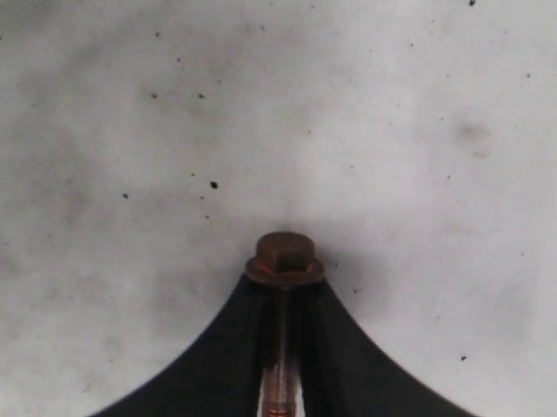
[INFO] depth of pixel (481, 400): 13 centimeters.
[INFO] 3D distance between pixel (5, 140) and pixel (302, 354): 9 centimeters.
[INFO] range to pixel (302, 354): 11 centimeters.
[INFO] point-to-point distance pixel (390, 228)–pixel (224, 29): 7 centimeters.
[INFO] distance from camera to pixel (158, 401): 6 centimeters.
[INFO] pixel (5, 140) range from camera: 11 centimeters.
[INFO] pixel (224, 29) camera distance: 11 centimeters.
